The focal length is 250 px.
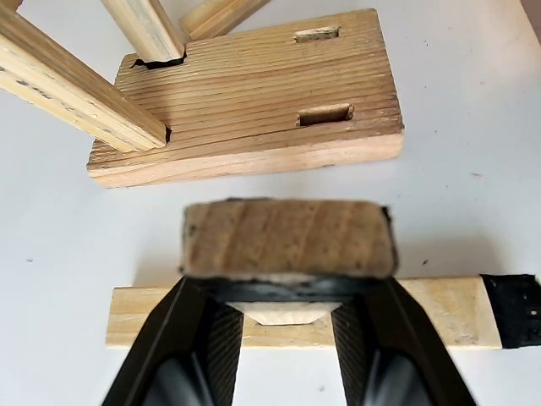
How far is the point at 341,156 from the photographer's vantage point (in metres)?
0.171

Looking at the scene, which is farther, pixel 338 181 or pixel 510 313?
pixel 338 181

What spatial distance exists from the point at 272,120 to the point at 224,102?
0.133 feet

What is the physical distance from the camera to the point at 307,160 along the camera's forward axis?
172mm

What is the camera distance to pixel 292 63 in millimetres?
187

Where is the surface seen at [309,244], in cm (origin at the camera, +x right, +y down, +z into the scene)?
(0.7, 0.5, 5.3)

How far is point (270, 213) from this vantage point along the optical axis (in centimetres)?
5.5

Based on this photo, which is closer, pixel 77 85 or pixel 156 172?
pixel 77 85

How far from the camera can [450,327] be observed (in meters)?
0.124

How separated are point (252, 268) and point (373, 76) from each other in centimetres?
17.5

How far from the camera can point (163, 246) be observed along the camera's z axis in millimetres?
180

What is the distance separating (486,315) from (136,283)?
20.2 centimetres

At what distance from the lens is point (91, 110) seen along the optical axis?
14.8cm

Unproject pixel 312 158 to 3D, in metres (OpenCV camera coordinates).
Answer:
(0.024, -0.041, 0.172)

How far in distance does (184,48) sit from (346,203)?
0.227 metres

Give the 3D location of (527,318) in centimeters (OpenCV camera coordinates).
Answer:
(12.3, 4.9, 12.3)

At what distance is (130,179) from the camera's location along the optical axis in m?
0.194

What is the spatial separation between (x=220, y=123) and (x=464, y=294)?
176 millimetres

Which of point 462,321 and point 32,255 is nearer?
point 462,321

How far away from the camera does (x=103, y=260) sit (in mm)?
183
